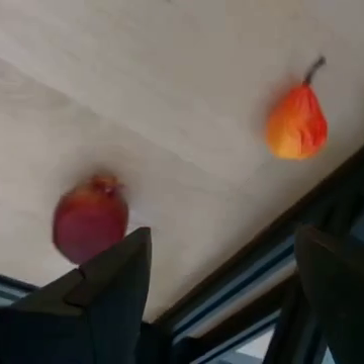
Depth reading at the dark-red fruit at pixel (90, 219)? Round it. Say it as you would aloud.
eighteen centimetres
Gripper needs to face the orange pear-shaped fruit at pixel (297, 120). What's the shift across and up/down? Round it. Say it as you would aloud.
right four centimetres / up three centimetres
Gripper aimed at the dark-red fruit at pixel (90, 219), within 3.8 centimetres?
no
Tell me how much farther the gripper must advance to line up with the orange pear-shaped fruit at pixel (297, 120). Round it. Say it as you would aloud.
five centimetres
